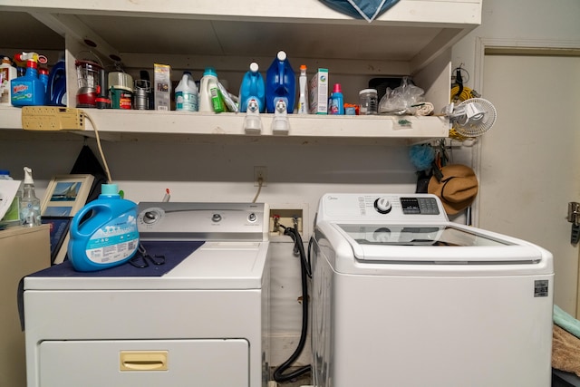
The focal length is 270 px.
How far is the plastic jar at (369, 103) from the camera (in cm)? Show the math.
Endpoints: (368, 88), (368, 114)
True size ≈ 13.0 cm
Apparent size = 114 − 88 = 26 px
Distance from the camera = focal length × true size ÷ apparent size = 270 × 13.0 ÷ 26 = 135.0 cm
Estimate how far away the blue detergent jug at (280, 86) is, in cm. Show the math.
Endpoints: (286, 53), (286, 108)
True size ≈ 25.3 cm
Apparent size = 108 − 53 = 55 px
Distance from the camera = focal length × true size ÷ apparent size = 270 × 25.3 ÷ 55 = 124.2 cm
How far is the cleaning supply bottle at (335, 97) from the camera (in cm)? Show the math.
Endpoints: (336, 83), (336, 115)
True size ≈ 15.1 cm
Apparent size = 115 − 83 = 32 px
Distance from the camera = focal length × true size ÷ apparent size = 270 × 15.1 ÷ 32 = 127.4 cm
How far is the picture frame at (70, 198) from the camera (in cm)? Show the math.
Endpoints: (41, 216), (93, 176)
True size ≈ 33.5 cm
Apparent size = √((93 − 41)² + (216 − 176)²) = 66 px
Distance from the camera = focal length × true size ÷ apparent size = 270 × 33.5 ÷ 66 = 137.0 cm
